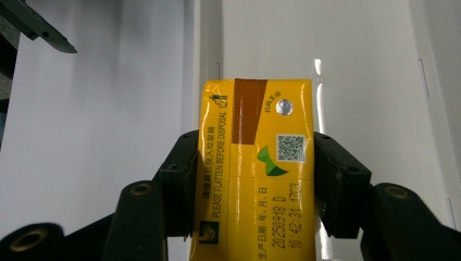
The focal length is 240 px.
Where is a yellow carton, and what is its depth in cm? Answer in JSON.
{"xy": [253, 223], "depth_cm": 8.0}
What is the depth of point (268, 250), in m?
0.08
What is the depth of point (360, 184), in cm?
7.0
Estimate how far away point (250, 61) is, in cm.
20.8
